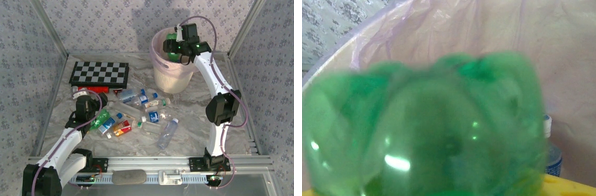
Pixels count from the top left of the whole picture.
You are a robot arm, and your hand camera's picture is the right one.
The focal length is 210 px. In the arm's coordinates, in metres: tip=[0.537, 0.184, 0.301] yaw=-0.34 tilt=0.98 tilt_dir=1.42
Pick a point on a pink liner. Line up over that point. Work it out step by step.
Pink liner: pixel (540, 41)
Spot straight below the gripper: (449, 181)
Error right in the picture: about 0.065 m
Error up in the picture: about 0.098 m
Picture right, in the arm's axes = (cos(yaw), sin(yaw)) = (cos(-0.34), sin(-0.34)) = (0.943, -0.333)
Picture up, in the arm's axes = (-sin(yaw), cos(yaw)) = (0.333, 0.943)
Move = error right * picture right + error up * picture up = 0.065 * (0.943, -0.333) + 0.098 * (0.333, 0.943) = (0.094, 0.071) m
Target = tip + move = (0.537, 0.184) + (0.094, 0.071) = (0.631, 0.255) m
Length of the move = sqrt(0.094^2 + 0.071^2) = 0.118 m
Lined up before moving (within 0.02 m)? 0.118 >= 0.02, so no
